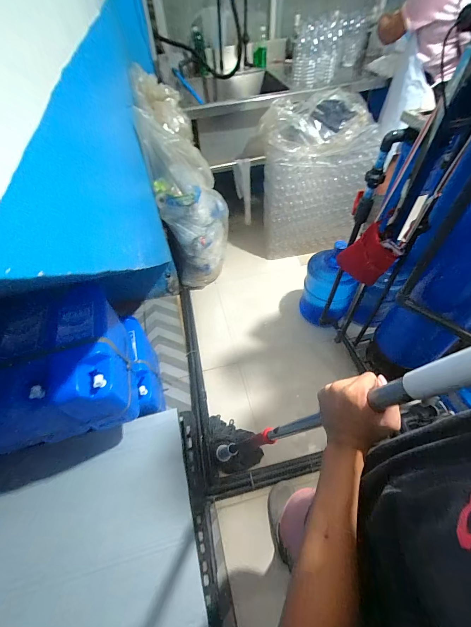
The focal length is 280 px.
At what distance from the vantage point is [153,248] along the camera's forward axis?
59.81 inches

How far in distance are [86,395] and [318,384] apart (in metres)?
1.008

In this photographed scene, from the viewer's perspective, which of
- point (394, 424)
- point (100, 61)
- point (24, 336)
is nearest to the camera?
point (394, 424)

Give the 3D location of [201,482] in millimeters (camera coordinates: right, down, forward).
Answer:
(-129, 650, 1085)

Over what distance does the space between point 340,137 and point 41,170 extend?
139.4cm

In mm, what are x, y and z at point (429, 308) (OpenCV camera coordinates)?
(651, -17, 950)

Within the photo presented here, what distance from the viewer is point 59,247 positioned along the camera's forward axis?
4.606ft

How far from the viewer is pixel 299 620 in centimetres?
22.6

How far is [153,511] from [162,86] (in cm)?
174.7

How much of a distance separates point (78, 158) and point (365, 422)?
1427 millimetres

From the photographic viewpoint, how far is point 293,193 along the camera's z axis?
161.5 centimetres

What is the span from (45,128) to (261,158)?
107.6 cm

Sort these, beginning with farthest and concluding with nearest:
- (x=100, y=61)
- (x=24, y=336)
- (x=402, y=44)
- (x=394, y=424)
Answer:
(x=402, y=44), (x=100, y=61), (x=24, y=336), (x=394, y=424)

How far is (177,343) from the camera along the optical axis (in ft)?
5.134

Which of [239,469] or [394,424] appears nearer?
[394,424]

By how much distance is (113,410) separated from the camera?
90.0cm

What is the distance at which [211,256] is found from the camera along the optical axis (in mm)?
1627

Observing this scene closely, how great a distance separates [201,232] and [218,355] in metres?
0.651

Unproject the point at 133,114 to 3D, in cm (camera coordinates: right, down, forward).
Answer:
(-37.9, -74.1, 105.1)

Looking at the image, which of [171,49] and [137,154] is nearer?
[137,154]

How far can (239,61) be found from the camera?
5.618 feet

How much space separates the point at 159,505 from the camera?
91.6cm

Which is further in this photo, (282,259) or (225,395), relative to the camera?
(282,259)
